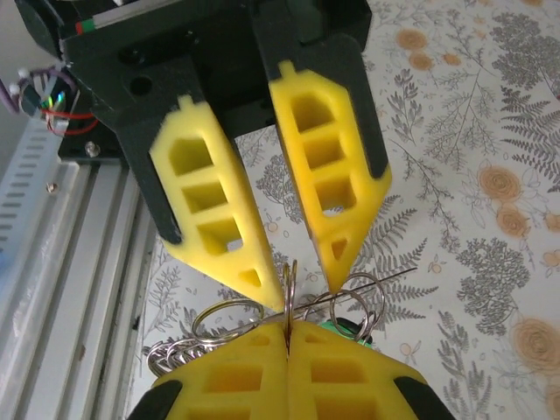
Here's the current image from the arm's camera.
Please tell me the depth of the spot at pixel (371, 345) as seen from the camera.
About 25.9 centimeters
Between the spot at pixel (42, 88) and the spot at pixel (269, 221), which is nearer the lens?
The spot at pixel (269, 221)
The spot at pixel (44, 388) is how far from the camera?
About 24.3 centimeters
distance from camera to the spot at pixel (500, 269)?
About 28.7 centimeters
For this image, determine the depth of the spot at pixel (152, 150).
About 9.2 centimeters
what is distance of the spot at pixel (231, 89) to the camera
About 12.1 centimeters
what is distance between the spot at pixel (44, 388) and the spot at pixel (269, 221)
About 20.8 centimeters
